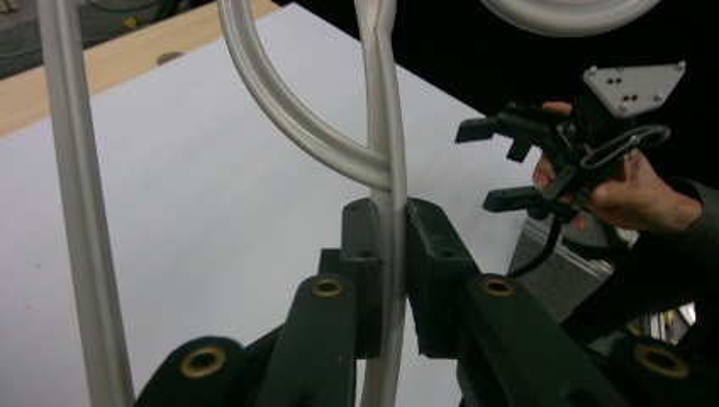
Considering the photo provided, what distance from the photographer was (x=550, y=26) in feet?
0.332

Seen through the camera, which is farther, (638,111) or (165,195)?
(165,195)

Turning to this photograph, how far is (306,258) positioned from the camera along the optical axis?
1.228 feet

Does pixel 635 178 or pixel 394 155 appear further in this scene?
pixel 635 178

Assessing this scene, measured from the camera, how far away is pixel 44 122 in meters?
0.379

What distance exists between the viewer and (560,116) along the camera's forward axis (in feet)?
1.132

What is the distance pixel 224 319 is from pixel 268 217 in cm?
11.3

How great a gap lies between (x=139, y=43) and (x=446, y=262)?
1.963 ft

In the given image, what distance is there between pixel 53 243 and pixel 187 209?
11.0 centimetres

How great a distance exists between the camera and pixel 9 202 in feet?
1.065

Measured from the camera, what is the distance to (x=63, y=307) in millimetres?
291

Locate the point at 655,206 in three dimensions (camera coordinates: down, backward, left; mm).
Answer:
(2, -332, -269)

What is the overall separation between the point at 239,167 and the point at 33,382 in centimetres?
24.9

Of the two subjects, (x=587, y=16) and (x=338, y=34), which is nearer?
(x=587, y=16)

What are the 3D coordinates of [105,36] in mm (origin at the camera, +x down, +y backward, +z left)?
(-640, -1395, 970)

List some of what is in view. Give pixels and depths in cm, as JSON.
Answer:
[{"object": "bar", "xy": [385, 221], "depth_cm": 9.1}]

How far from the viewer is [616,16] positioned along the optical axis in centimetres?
10.2

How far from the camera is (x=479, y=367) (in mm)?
63
